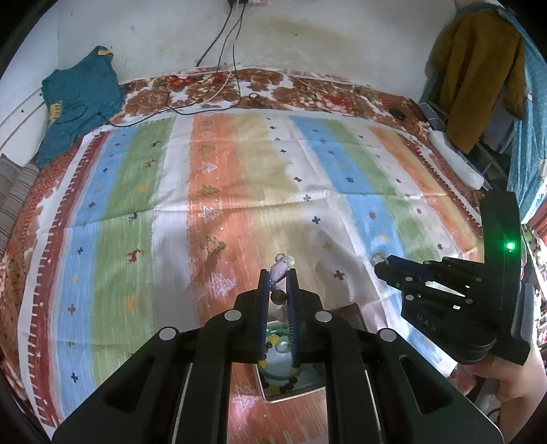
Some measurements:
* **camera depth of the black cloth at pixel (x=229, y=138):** black cloth not visible
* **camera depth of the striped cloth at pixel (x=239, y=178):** 427 millimetres
